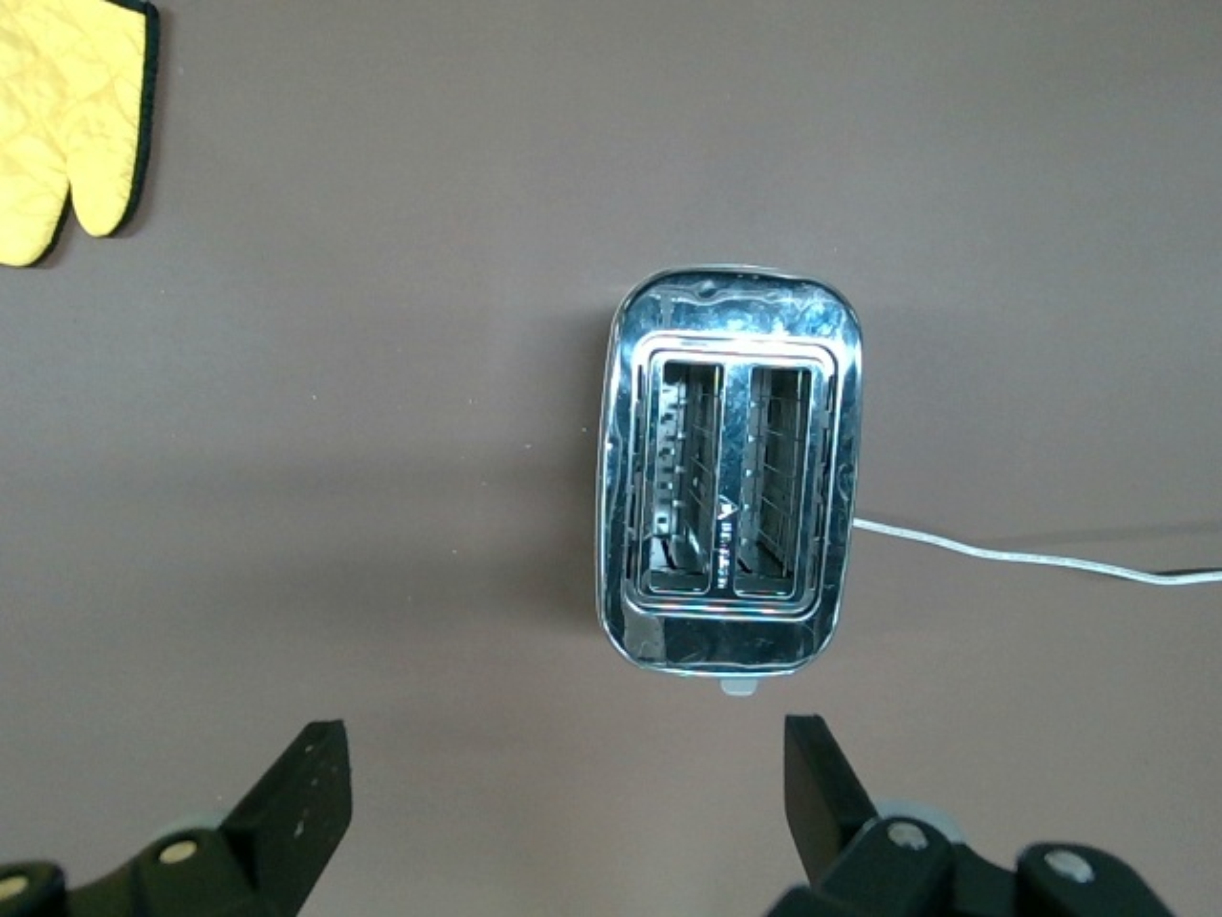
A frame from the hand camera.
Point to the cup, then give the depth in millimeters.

cup not found

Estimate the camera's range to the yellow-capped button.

no yellow-capped button visible

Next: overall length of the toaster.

249 millimeters

